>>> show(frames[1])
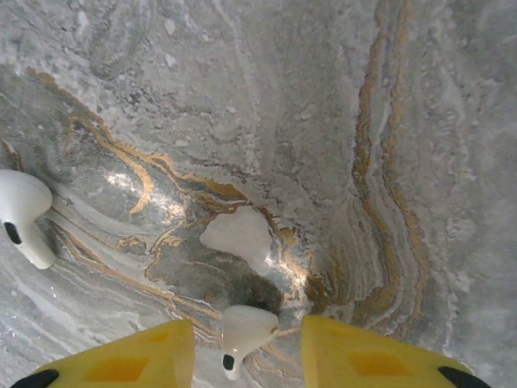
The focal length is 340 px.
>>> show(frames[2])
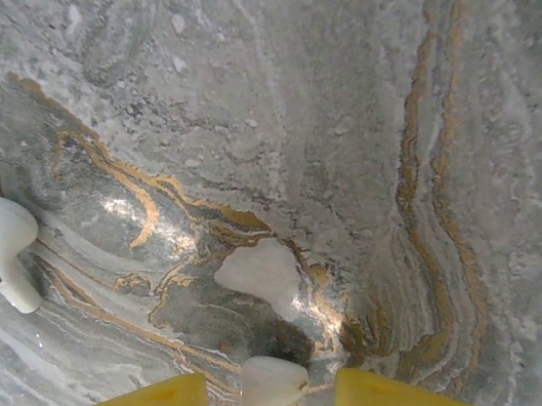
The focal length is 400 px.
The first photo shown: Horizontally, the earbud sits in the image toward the left.
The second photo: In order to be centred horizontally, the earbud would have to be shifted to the right.
